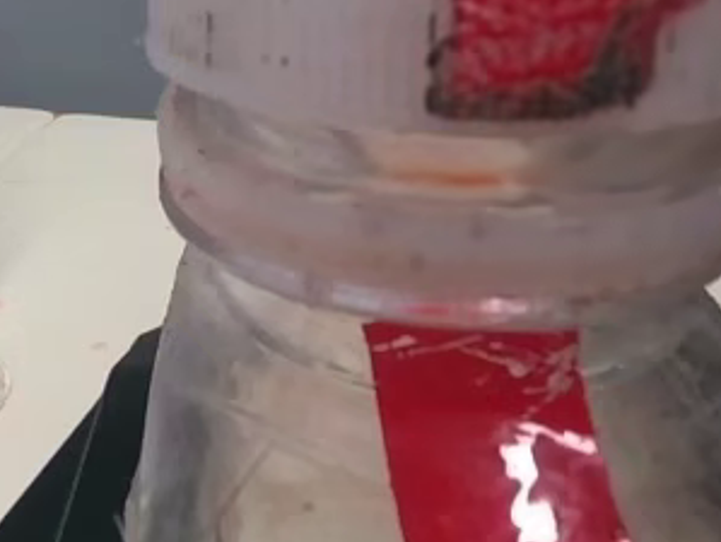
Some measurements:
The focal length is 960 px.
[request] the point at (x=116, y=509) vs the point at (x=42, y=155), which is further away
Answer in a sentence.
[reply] The point at (x=42, y=155) lies farther out.
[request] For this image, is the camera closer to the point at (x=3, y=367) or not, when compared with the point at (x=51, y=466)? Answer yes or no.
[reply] no
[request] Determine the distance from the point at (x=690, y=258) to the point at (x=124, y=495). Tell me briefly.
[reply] Around 43 mm, point to point.
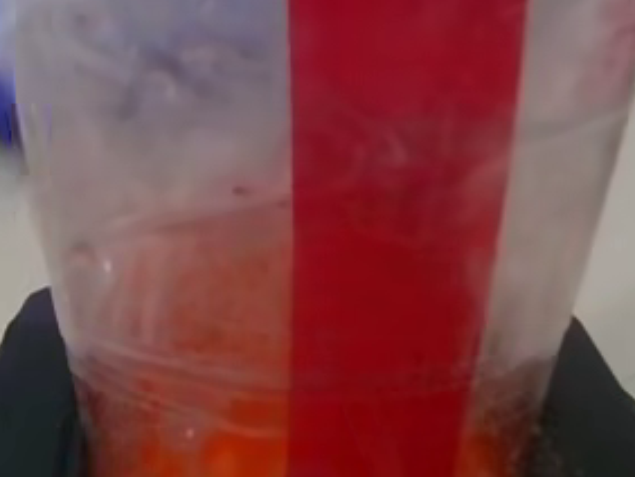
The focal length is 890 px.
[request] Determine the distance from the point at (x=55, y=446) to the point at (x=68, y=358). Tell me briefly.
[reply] Around 8 mm, point to point.
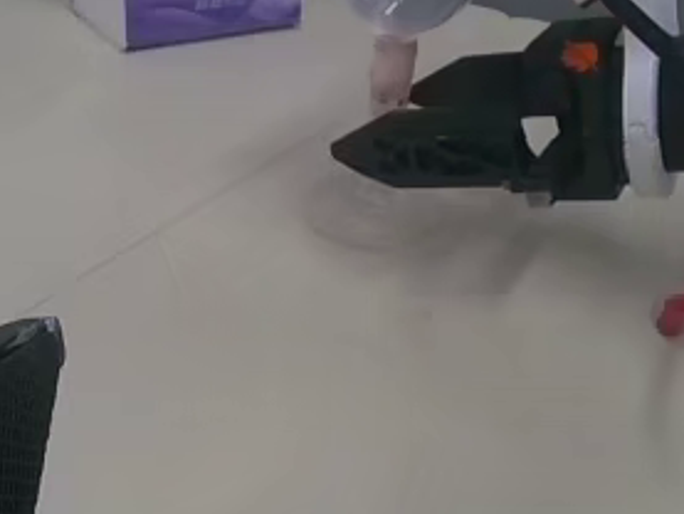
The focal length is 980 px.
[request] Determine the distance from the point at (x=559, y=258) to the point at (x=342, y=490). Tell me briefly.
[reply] Around 170 mm, point to point.
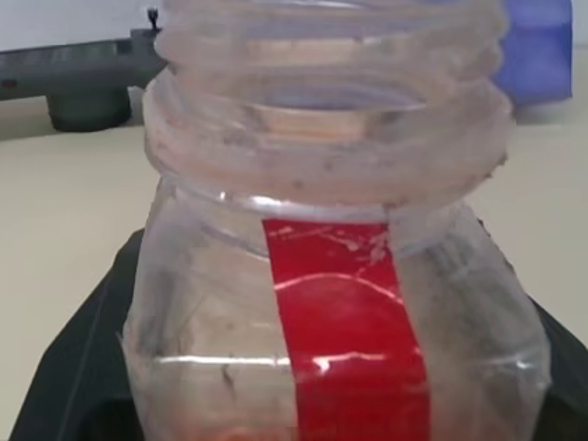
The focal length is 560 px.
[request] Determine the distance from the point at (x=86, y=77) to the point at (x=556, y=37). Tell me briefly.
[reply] Around 352 mm, point to point.
